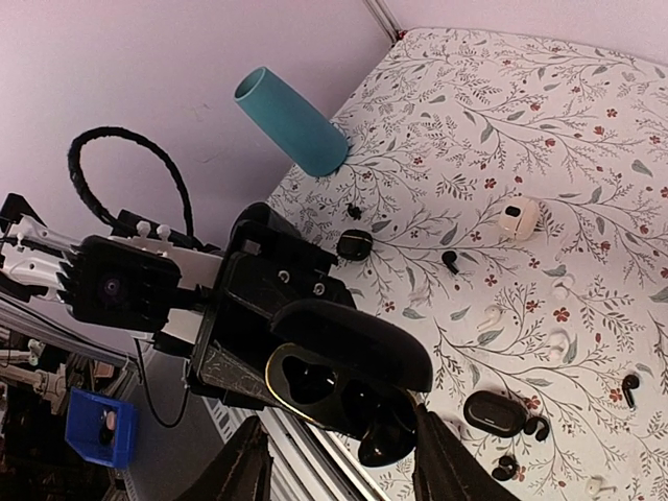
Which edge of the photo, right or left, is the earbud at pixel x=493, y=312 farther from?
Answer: left
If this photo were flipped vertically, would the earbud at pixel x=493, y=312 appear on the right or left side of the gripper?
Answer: right
